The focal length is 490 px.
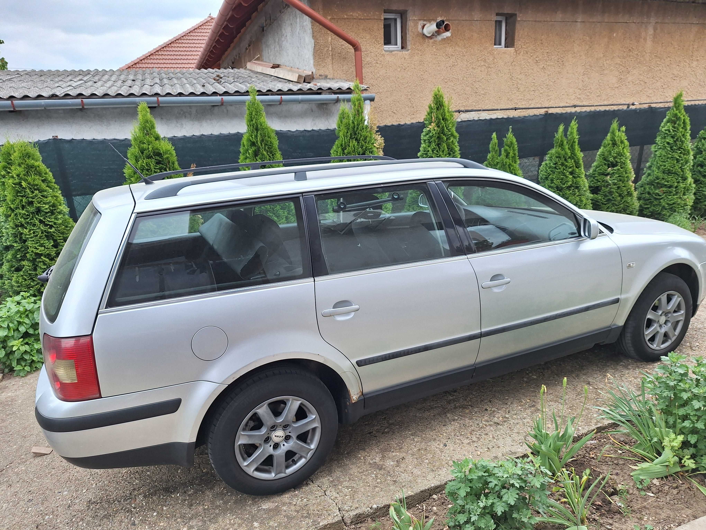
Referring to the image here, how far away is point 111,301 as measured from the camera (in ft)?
7.40

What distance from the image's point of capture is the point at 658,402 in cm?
263

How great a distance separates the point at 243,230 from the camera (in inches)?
103

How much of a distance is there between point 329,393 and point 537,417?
1.48m

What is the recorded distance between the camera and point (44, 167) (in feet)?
16.3

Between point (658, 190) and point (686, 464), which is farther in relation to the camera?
point (658, 190)

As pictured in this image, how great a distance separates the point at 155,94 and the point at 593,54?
9234mm

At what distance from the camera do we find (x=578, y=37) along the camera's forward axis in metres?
10.5

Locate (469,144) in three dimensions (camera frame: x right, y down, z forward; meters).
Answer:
(2.00, -2.09, 8.39)

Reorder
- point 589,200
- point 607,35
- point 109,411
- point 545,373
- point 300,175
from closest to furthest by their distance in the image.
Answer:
point 109,411, point 300,175, point 545,373, point 589,200, point 607,35

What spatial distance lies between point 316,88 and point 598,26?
22.9 feet

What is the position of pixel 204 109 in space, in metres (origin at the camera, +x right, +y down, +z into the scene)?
(-2.27, -2.39, 7.46)

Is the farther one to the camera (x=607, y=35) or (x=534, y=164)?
(x=607, y=35)

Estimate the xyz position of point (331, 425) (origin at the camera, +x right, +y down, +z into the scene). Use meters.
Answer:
(-0.12, 0.91, 2.74)

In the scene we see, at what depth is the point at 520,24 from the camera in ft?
32.5

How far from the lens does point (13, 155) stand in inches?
187

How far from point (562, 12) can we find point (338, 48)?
5.09m

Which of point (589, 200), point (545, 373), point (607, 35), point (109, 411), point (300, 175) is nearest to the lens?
point (109, 411)

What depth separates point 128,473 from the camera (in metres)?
2.98

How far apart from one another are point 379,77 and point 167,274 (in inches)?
298

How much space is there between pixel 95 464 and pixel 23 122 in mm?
6026

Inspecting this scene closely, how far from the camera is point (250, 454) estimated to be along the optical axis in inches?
104

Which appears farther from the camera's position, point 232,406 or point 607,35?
point 607,35
